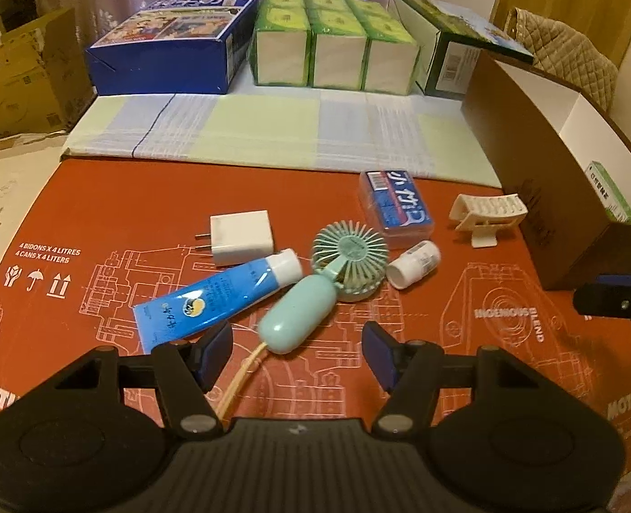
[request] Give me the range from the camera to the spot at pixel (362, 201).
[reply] Roughly 13.3 inches from the viewpoint.
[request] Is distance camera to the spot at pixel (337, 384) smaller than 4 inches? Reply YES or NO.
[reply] NO
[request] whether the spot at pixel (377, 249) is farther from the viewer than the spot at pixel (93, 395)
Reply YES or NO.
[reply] YES
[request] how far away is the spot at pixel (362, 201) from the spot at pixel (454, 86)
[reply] About 13.0 inches.
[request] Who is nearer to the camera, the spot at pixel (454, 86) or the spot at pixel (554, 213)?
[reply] The spot at pixel (554, 213) is nearer.
